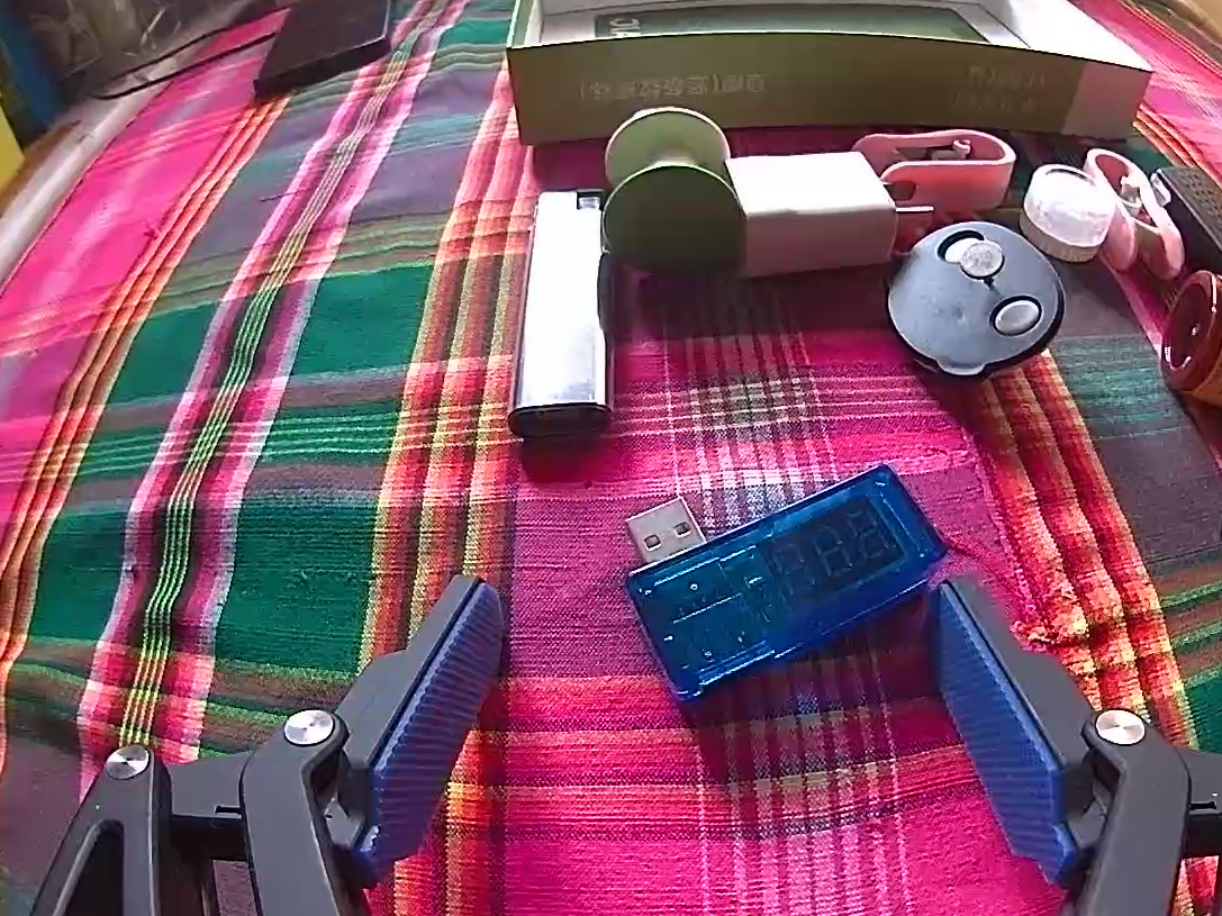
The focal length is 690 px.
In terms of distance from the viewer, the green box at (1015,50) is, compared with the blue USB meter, farther.
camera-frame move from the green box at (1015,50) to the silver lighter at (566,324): 13.8 centimetres left, 10.5 centimetres down and 4.8 centimetres back
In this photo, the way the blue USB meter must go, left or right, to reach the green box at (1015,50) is right.
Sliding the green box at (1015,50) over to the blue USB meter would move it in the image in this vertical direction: down.
